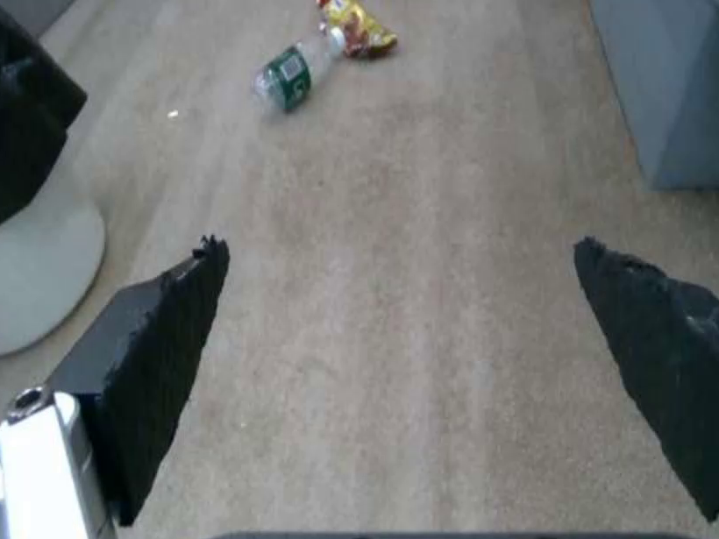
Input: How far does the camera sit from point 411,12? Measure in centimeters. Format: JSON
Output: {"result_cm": 77.8}
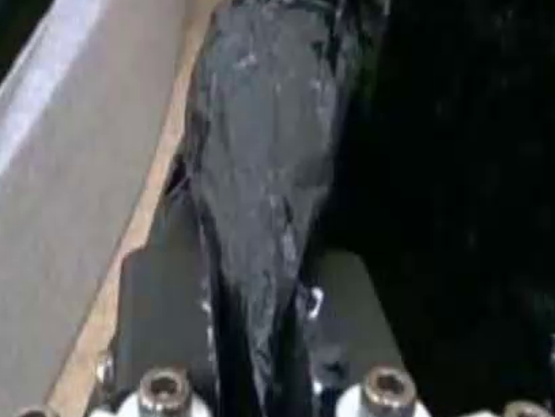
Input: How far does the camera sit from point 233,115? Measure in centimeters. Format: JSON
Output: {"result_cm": 11.7}
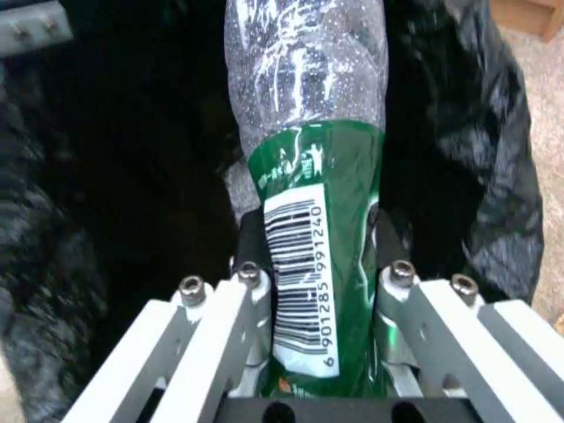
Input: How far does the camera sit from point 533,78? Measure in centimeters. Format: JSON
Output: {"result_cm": 59.0}
